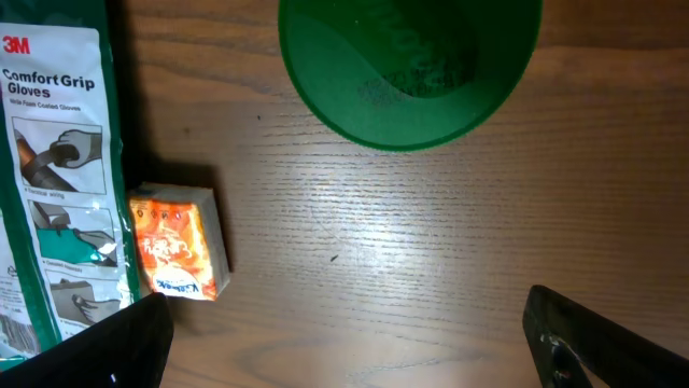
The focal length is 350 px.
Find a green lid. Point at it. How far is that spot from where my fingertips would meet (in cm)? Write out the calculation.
Where the fingertips would meet: pixel (340, 320), depth ≈ 9.5 cm
Green lid: pixel (405, 66), depth ≈ 9.2 cm
Ahead = object depth − fingertip depth = 9.2 − 9.5 = -0.3 cm
Right of the fingertips ≈ 1.7 cm
Down from the fingertips ≈ -6.8 cm
Straight-line distance = √(ahead² + right² + down²) = √((-0.3)² + 1.7² + (-6.8)²) = 7.0 cm
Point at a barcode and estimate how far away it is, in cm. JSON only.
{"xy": [19, 333], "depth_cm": 25.2}
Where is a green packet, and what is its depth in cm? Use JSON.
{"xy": [68, 259], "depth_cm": 21.2}
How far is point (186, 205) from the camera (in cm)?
19.9
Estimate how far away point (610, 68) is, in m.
0.15
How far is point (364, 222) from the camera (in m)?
0.21
